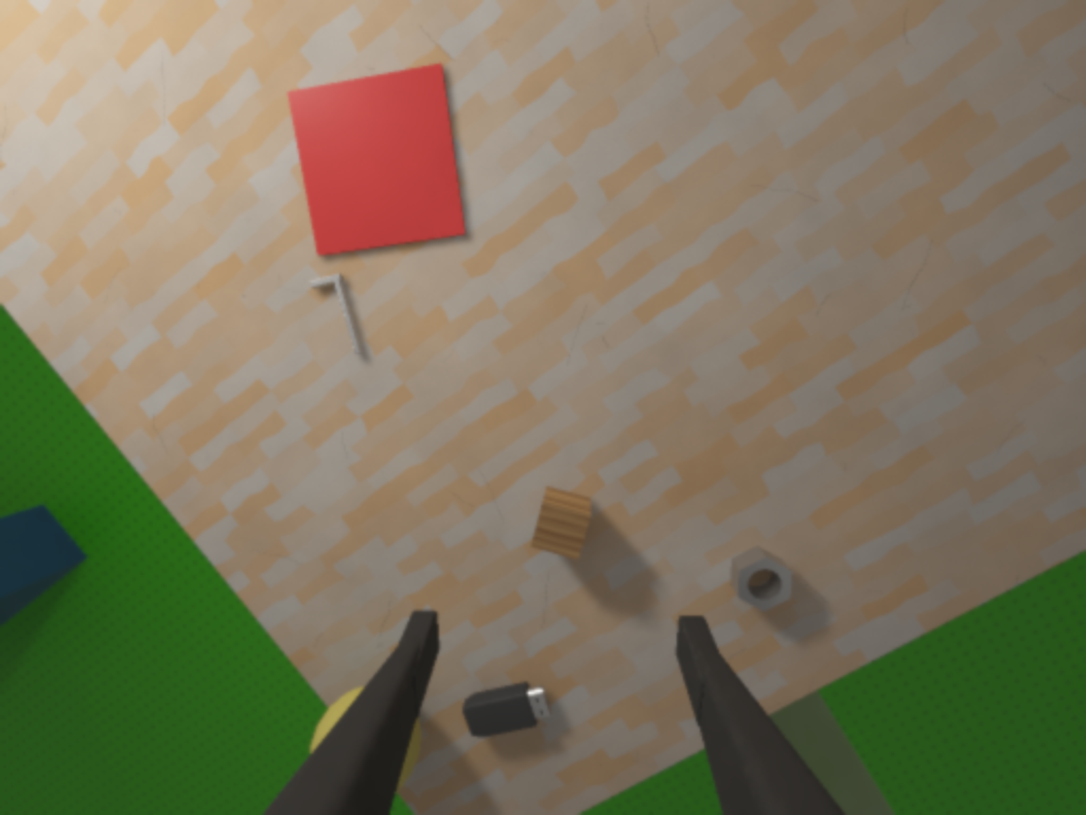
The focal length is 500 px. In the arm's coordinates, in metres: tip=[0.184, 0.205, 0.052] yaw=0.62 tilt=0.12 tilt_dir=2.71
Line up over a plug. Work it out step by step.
Plug: pixel (505, 709)
Going straight down, the gripper lands at: (568, 522)
Offset right in the image ≈ -0.035 m
Offset up in the image ≈ -0.116 m
Image right, in the arm's axes = (cos(yaw), sin(yaw)) = (cos(0.62), sin(0.62)) = (0.814, 0.581)
Image up, in the arm's axes = (-sin(yaw), cos(yaw)) = (-0.581, 0.814)
Move = offset right * image right + offset up * image up = -0.035 * (0.814, 0.581) + (-0.116) * (-0.581, 0.814) = (0.039, -0.115) m
Target = tip + move = (0.184, 0.205) + (0.039, -0.115) = (0.223, 0.090) m
Length of the move = sqrt(0.039^2 + (-0.115)^2) = 0.121 m
Already lined up (within 0.02 m)? 0.121 >= 0.02, so no
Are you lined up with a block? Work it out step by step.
Block: pixel (563, 523)
Going straight down, the gripper lands at: (568, 522)
Offset right in the image ≈ -0.003 m
Offset up in the image ≈ 0.000 m
Image right, in the arm's axes = (cos(yaw), sin(yaw)) = (cos(0.62), sin(0.62)) = (0.814, 0.581)
Image up, in the arm's axes = (-sin(yaw), cos(yaw)) = (-0.581, 0.814)
Move = offset right * image right + offset up * image up = -0.003 * (0.814, 0.581) + 0.000 * (-0.581, 0.814) = (-0.002, -0.002) m
Target = tip + move = (0.184, 0.205) + (-0.002, -0.002) = (0.182, 0.203) m
Length of the move = sqrt((-0.002)^2 + (-0.002)^2) = 0.003 m
Lined up (within 0.02 m)? 0.003 < 0.02, so yes
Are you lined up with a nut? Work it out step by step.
Nut: pixel (771, 586)
Going straight down, the gripper lands at: (568, 522)
Offset right in the image ≈ 0.105 m
Offset up in the image ≈ -0.039 m
Image right, in the arm's axes = (cos(yaw), sin(yaw)) = (cos(0.62), sin(0.62)) = (0.814, 0.581)
Image up, in the arm's axes = (-sin(yaw), cos(yaw)) = (-0.581, 0.814)
Move = offset right * image right + offset up * image up = 0.105 * (0.814, 0.581) + (-0.039) * (-0.581, 0.814) = (0.108, 0.029) m
Target = tip + move = (0.184, 0.205) + (0.108, 0.029) = (0.292, 0.234) m
Length of the move = sqrt(0.108^2 + 0.029^2) = 0.112 m
Lined up (within 0.02 m)? 0.112 >= 0.02, so no
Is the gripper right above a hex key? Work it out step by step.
Hex key: pixel (344, 306)
Going straight down, the gripper lands at: (568, 522)
Offset right in the image ≈ -0.117 m
Offset up in the image ≈ 0.106 m
Image right, in the arm's axes = (cos(yaw), sin(yaw)) = (cos(0.62), sin(0.62)) = (0.814, 0.581)
Image up, in the arm's axes = (-sin(yaw), cos(yaw)) = (-0.581, 0.814)
Move = offset right * image right + offset up * image up = -0.117 * (0.814, 0.581) + 0.106 * (-0.581, 0.814) = (-0.157, 0.018) m
Target = tip + move = (0.184, 0.205) + (-0.157, 0.018) = (0.027, 0.223) m
Length of the move = sqrt((-0.157)^2 + 0.018^2) = 0.158 m
Lined up (within 0.02 m)? 0.158 >= 0.02, so no
